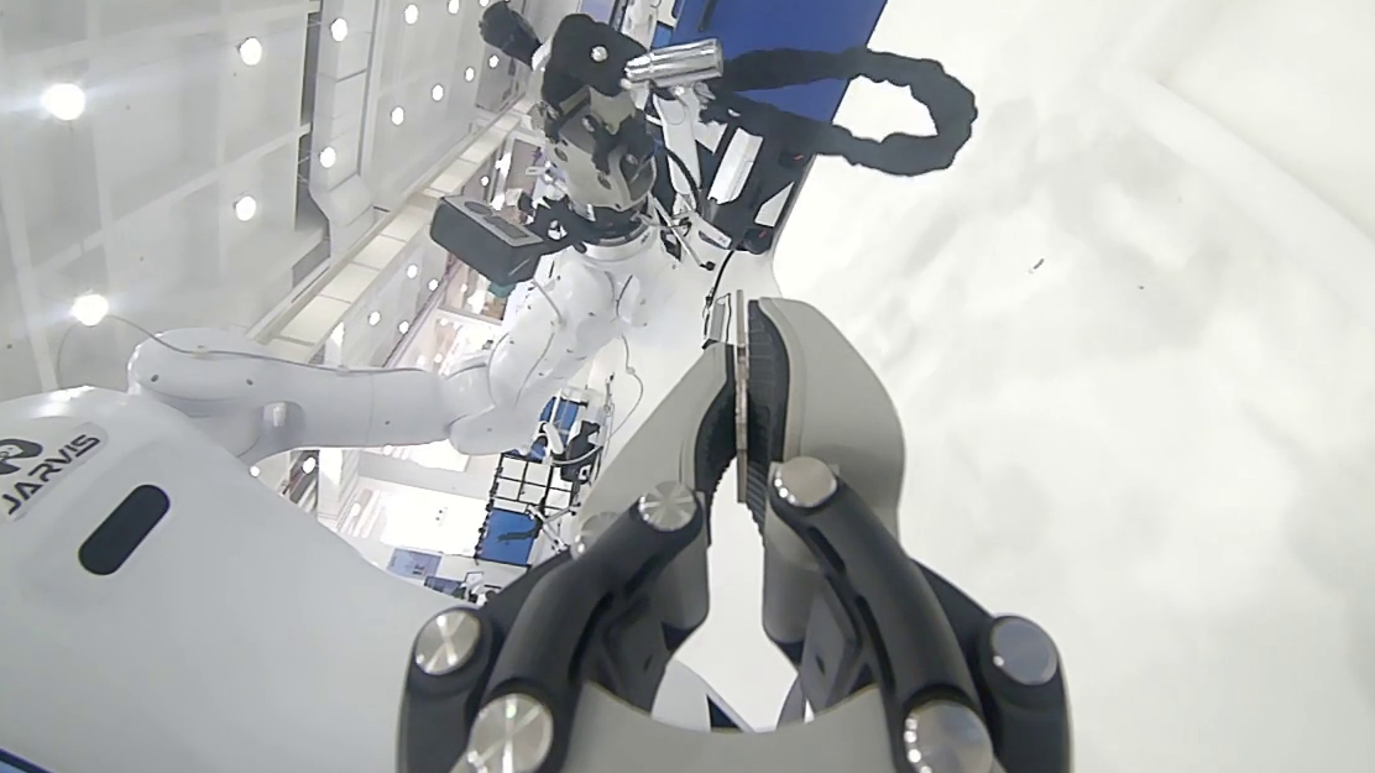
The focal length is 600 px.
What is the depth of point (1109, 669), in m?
0.24
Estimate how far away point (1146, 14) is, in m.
0.30
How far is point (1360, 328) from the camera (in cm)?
20.5
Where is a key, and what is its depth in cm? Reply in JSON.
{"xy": [740, 359], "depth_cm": 11.9}
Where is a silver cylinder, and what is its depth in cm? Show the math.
Pixel: (680, 63)
Endpoints: (626, 76), (723, 57)
Size in the image = sqrt((723 - 626)**2 + (76 - 57)**2) = 99 px
Physical size ~ 5.6 cm
Distance = focal length * physical size / size in the image = 600 * 5.6 / 99 = 33.9 cm
